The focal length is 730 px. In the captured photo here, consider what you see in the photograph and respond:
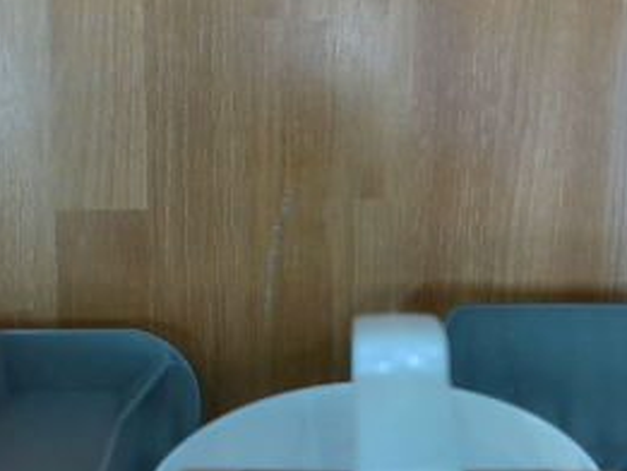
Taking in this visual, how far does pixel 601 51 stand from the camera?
0.753ft

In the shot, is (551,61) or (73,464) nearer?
(73,464)

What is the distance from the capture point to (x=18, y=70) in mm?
216

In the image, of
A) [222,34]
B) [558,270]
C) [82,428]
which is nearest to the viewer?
[82,428]

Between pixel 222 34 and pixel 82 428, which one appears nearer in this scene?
pixel 82 428

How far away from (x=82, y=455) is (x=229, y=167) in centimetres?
9.2

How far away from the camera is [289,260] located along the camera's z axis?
23.3 centimetres

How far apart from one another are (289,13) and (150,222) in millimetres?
76

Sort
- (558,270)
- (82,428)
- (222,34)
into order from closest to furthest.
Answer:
1. (82,428)
2. (222,34)
3. (558,270)

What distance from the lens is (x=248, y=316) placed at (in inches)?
9.24

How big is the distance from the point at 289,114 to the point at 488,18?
0.068 metres

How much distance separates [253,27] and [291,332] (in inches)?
3.76

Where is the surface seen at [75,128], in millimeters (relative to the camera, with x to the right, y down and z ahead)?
(-70, -32, 220)

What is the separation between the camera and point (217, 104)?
8.76 inches

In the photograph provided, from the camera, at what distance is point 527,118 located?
0.231 m

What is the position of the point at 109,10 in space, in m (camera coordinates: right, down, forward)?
(-0.059, -0.065, 0.215)

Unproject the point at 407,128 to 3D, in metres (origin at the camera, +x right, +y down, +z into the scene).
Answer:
(0.029, -0.034, 0.229)

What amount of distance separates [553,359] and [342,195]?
0.082 meters

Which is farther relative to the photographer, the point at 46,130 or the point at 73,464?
the point at 46,130

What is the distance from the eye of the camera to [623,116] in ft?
0.768

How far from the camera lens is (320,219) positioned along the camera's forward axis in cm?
23.2

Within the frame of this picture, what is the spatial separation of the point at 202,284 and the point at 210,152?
0.136 feet

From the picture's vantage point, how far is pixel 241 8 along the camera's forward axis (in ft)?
0.715
